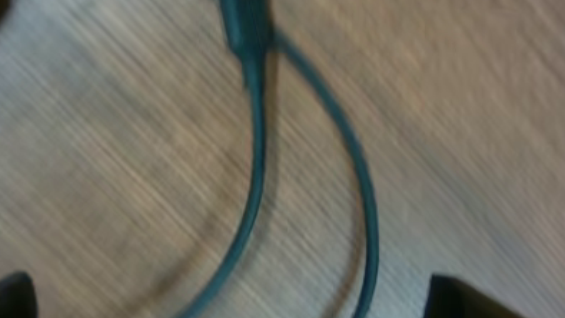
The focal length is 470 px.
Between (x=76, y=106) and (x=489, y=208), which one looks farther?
(x=489, y=208)

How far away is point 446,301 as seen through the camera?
9.6 cm

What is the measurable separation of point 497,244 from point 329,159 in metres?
0.07

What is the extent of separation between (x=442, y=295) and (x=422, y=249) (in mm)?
68

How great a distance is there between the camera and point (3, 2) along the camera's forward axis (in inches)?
5.19

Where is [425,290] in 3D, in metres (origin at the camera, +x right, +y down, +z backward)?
(0.048, 0.045, -0.168)

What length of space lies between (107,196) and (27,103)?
3.9 cm

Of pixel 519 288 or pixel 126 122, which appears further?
pixel 519 288

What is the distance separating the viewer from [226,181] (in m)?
0.15

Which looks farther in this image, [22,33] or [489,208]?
[489,208]

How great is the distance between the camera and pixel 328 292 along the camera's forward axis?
0.538 ft

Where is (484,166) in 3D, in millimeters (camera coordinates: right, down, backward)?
(66, 2, -161)

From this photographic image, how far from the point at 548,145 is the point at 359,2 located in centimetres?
7.9

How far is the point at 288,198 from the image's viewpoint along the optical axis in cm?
15.5

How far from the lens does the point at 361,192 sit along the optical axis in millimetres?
158

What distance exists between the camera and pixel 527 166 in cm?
16.3

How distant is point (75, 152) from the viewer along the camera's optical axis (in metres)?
0.14

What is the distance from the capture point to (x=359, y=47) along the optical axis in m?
0.15

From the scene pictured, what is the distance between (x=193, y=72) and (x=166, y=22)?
0.02m

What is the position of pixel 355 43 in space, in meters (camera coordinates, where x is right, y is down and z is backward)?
(0.023, -0.037, -0.147)

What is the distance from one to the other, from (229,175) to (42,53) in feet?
0.23
